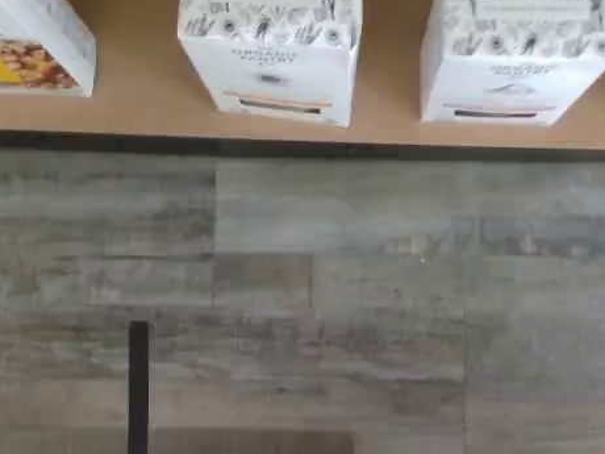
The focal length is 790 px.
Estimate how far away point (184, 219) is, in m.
0.786
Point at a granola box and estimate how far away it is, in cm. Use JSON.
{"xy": [0, 20], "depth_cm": 55.7}
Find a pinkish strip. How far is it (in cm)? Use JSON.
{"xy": [522, 109], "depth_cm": 66.3}
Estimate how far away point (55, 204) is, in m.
0.788
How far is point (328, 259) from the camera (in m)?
0.781
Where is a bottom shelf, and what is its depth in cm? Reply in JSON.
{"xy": [150, 91], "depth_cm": 72.3}
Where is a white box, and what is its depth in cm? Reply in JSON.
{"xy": [271, 32], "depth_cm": 54.1}
